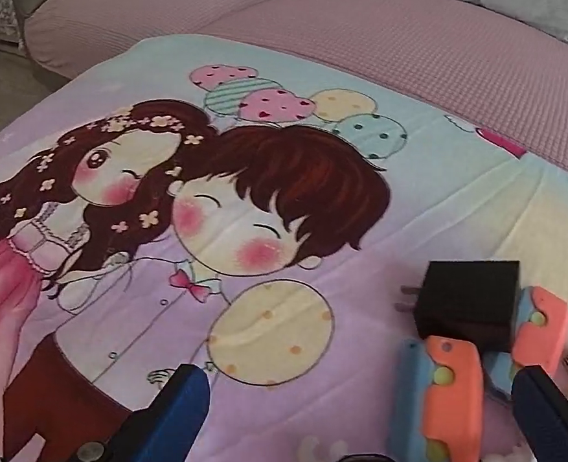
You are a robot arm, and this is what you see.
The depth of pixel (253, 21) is 524 millimeters.
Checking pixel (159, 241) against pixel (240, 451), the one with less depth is pixel (240, 451).
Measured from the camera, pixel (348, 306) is 210 millimeters away.
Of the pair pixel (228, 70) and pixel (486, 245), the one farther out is pixel (228, 70).
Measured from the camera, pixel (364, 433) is 167 millimeters away.
